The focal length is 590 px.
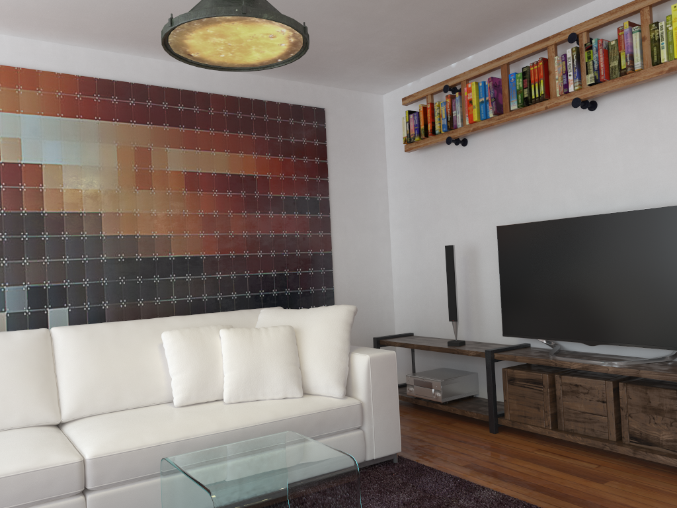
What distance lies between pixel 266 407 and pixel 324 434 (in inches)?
12.3

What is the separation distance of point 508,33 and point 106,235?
286 centimetres

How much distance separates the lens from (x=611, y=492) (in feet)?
8.49

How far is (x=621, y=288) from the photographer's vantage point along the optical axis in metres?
3.06

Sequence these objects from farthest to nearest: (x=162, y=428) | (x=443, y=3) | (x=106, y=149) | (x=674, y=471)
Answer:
(x=106, y=149) > (x=443, y=3) > (x=674, y=471) > (x=162, y=428)

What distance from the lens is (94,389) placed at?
2.76 metres

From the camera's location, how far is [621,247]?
10.0 feet

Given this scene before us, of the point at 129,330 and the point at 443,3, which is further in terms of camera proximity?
the point at 443,3

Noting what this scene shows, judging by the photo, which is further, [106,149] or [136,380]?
[106,149]

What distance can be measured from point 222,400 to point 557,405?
6.01 feet

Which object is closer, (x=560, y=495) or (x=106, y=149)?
(x=560, y=495)

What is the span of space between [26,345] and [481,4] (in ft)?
9.80

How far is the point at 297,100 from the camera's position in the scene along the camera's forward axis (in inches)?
177

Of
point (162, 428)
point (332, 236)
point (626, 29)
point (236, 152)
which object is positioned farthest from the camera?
point (332, 236)

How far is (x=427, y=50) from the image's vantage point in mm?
4000

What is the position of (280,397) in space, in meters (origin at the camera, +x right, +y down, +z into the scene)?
(-0.29, 0.71, 2.91)

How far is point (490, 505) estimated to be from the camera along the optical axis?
2468 mm

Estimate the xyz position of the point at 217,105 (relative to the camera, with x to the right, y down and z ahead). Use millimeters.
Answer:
(-849, -1045, 4126)

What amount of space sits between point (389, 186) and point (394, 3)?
187cm

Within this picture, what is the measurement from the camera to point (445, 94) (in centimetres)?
436

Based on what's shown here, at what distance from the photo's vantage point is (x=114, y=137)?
12.2 ft

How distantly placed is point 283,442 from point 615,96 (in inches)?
101

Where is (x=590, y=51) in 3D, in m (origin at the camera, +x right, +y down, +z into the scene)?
(1.37, -1.10, 3.19)
